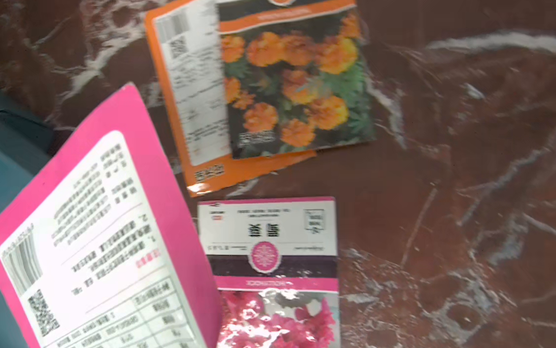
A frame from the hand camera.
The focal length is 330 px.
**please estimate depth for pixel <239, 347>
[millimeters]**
271 mm

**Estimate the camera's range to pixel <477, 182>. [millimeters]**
279 mm

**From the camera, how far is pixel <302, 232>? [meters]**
0.280 m

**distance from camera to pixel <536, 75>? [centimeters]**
28.5 cm

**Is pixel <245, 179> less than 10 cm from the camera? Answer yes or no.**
no

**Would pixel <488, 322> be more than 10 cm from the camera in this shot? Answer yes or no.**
yes

